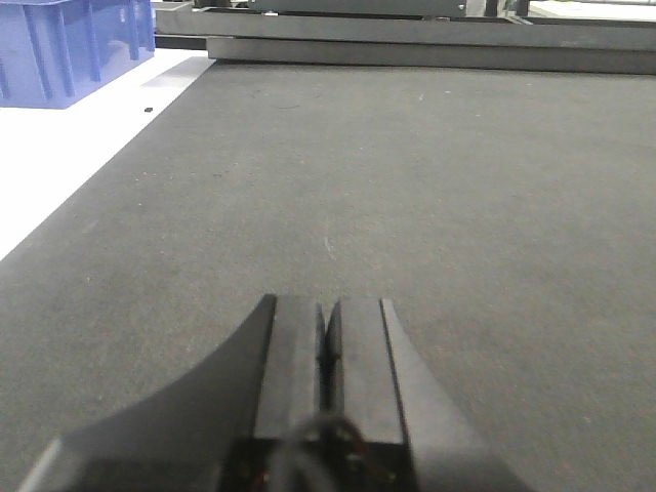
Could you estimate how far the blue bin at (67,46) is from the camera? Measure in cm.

Around 77.9 centimetres.

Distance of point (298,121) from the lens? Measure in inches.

Around 27.1 inches.

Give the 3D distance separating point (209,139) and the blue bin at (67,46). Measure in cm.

Around 34.5 centimetres.

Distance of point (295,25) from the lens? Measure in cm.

Around 120.0 centimetres.

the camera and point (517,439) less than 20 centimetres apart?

No.

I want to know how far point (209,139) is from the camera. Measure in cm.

Around 61.4 centimetres.

